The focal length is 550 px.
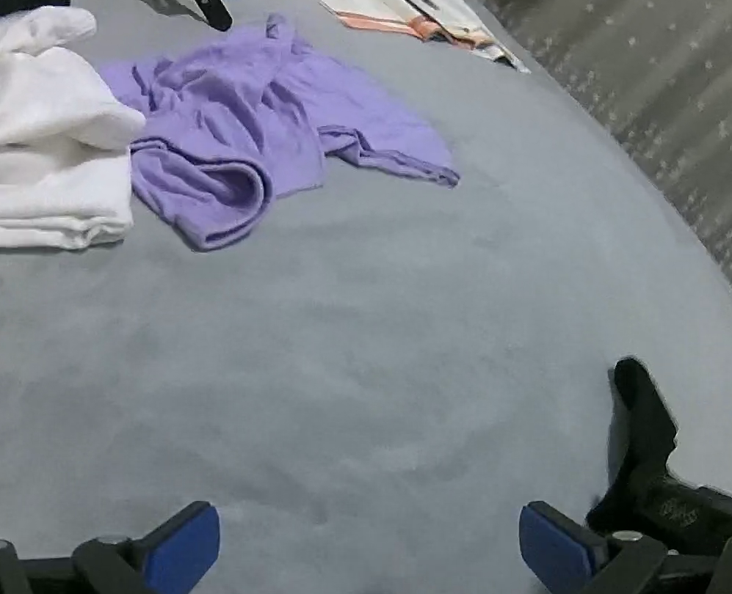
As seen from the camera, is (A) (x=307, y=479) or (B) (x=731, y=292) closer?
(A) (x=307, y=479)

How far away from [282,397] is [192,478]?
56mm

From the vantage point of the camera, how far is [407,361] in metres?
0.277

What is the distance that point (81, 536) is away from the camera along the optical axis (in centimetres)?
14.1

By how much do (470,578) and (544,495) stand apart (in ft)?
0.266

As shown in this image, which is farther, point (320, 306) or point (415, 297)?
point (415, 297)

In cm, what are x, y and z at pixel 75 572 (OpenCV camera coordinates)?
(-5.1, 4.5, 7.5)

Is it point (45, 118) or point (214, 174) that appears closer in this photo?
point (45, 118)

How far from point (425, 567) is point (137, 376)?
137 millimetres

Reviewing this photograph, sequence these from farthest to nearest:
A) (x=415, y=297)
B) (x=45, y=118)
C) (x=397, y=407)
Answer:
(x=415, y=297) > (x=397, y=407) > (x=45, y=118)

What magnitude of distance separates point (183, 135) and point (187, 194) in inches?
1.52

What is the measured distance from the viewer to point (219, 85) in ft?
0.965

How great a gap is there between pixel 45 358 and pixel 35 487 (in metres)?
0.050

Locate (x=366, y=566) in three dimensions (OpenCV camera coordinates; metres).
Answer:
(0.000, 0.101, 0.188)

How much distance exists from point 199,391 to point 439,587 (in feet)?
0.410

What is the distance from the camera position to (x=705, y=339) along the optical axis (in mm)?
681

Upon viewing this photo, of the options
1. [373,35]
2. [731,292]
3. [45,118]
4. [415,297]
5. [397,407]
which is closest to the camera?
[45,118]

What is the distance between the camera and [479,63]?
0.885 metres

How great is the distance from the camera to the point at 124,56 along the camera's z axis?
32.1 cm

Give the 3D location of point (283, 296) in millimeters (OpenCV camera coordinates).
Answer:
(-39, -1, 260)

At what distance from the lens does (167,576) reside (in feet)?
0.317

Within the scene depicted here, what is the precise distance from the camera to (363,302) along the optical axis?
0.946ft

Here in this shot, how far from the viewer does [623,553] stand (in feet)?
0.273
